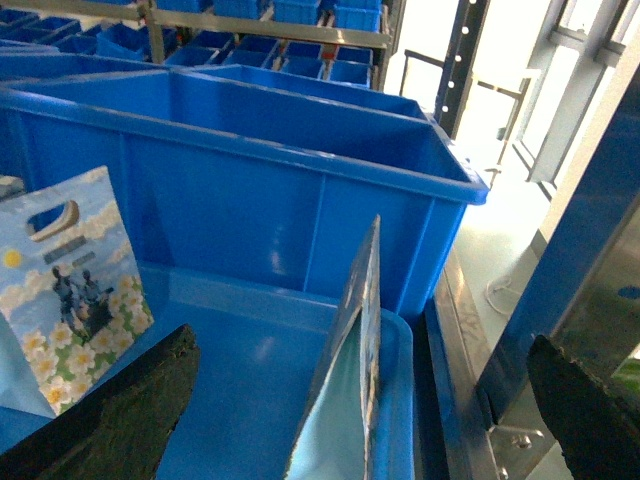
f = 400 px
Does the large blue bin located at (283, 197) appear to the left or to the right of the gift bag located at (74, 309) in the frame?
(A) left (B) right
(B) right
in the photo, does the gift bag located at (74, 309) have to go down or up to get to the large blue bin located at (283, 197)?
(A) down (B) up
(B) up
